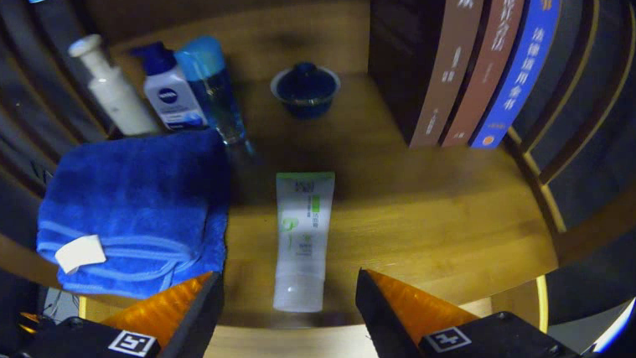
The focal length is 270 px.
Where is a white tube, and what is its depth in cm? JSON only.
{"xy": [301, 240], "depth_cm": 22.0}
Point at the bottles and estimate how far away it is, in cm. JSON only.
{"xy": [167, 90], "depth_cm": 26.2}
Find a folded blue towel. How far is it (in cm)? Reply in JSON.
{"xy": [132, 212], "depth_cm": 18.8}
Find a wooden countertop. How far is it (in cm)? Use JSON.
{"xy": [419, 218], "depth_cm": 22.6}
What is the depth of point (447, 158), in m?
0.26
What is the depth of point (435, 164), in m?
0.26
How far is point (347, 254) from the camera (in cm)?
21.4
